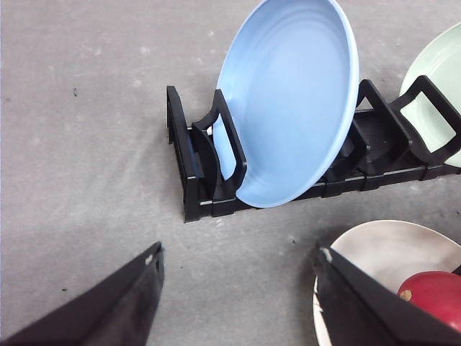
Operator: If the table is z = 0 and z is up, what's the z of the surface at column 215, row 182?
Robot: about 25 millimetres
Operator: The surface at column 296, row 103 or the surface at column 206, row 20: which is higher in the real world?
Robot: the surface at column 296, row 103
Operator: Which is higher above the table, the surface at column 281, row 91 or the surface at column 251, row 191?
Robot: the surface at column 281, row 91
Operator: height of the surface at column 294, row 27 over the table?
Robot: about 146 millimetres
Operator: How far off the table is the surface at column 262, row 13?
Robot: about 140 millimetres
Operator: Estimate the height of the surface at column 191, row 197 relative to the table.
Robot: about 45 millimetres
